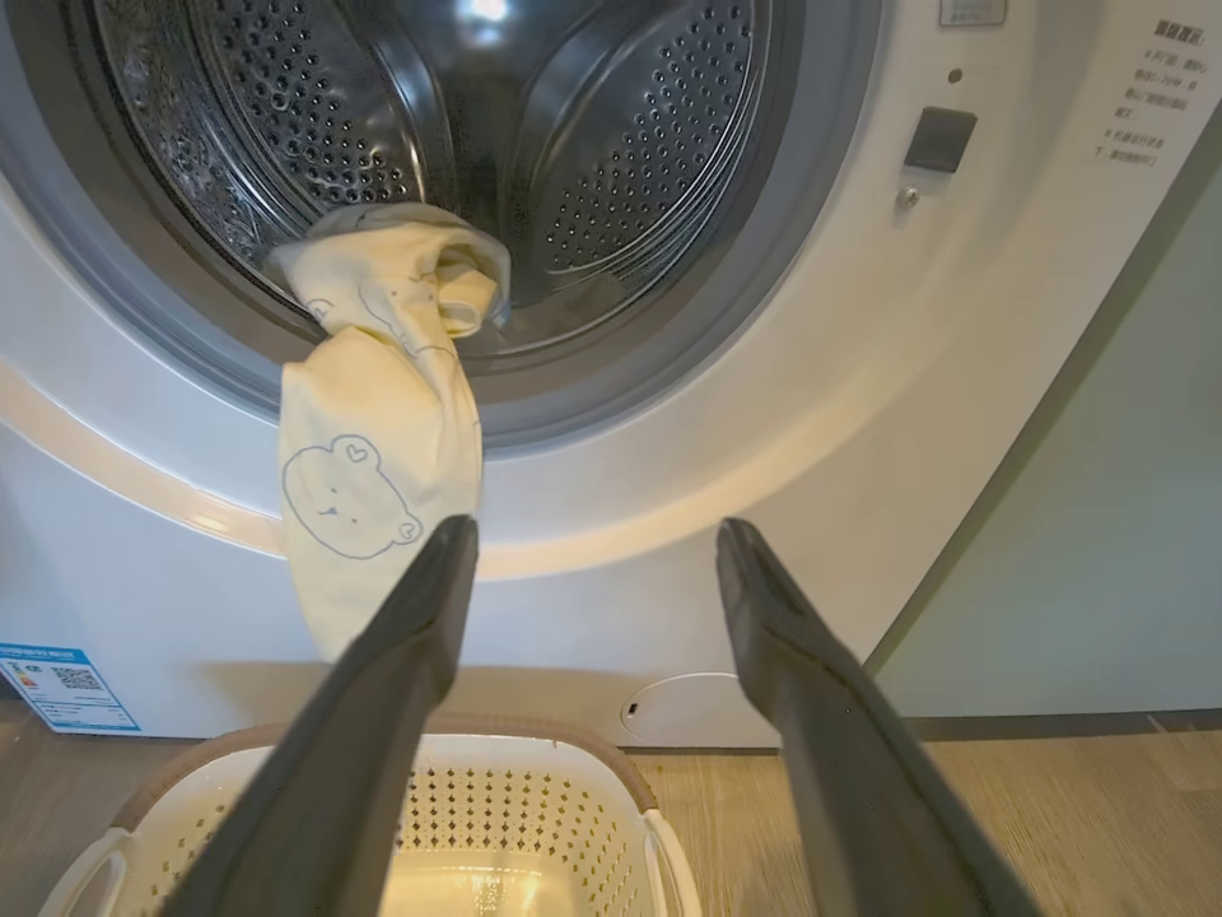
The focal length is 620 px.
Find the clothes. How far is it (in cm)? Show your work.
Pixel: (379, 434)
Endpoints: (278, 435), (482, 425)
Size in the image = √((482 - 278)² + (435 - 425)²) = 204 px
True size ≈ 9.8 cm
Distance from the camera = focal length · true size / size in the image = 620 · 9.8 / 204 = 29.8 cm
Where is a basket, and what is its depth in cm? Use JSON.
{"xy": [519, 817], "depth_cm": 41.7}
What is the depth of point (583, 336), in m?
0.312
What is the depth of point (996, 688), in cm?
46.9
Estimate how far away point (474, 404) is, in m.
0.306
